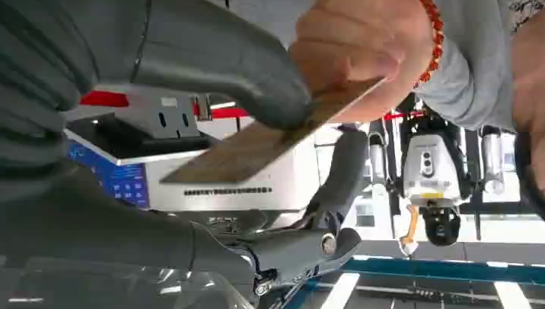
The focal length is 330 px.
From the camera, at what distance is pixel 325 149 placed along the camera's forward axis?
595.0cm

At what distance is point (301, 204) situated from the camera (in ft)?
17.62

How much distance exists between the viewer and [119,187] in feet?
21.55

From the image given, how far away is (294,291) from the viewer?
141.82 inches
